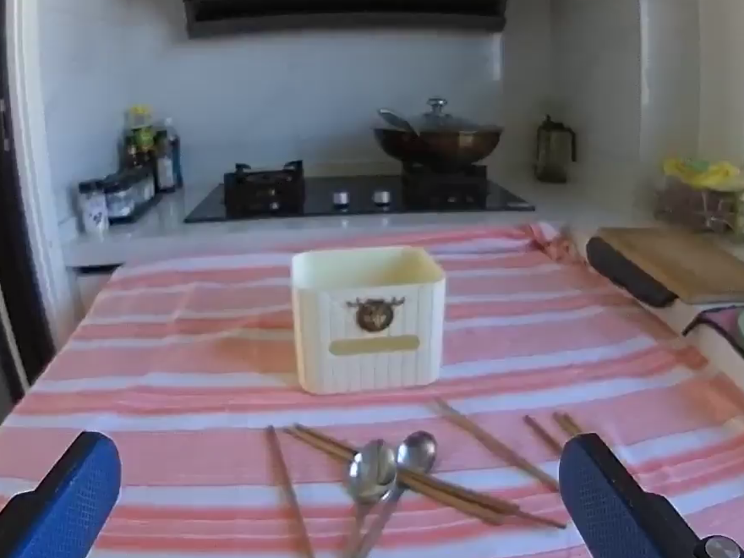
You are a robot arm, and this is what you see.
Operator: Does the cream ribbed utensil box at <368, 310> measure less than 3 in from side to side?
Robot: no
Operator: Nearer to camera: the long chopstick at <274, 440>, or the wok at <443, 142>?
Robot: the long chopstick
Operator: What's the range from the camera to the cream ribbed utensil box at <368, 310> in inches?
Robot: roughly 20.6 in
